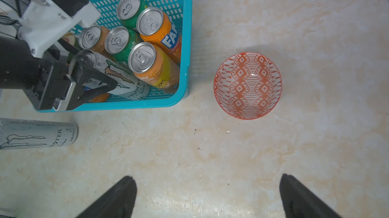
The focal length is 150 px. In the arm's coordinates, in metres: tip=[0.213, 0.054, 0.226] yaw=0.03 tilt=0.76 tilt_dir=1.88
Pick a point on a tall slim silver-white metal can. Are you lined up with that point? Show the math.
Tall slim silver-white metal can: at (118, 75)
Spot straight below the gripper: (237, 148)
Error right in the image ≈ -0.197 m
Error up in the image ≈ 0.120 m
Image right, in the arm's axes = (cos(yaw), sin(yaw)) = (cos(0.03), sin(0.03)) = (1.000, 0.030)
Image up, in the arm's axes = (-sin(yaw), cos(yaw)) = (-0.030, 1.000)
Move = error right · image right + error up · image up = -0.197 · (1.000, 0.030) + 0.120 · (-0.030, 1.000) = (-0.201, 0.114) m
Target = tip + move = (0.213, 0.054) + (-0.201, 0.114) = (0.012, 0.168) m
Distance to move = √((-0.201)² + 0.114²) = 0.231 m
Lined up (within 0.02 m)? 0.231 ≥ 0.02, so no
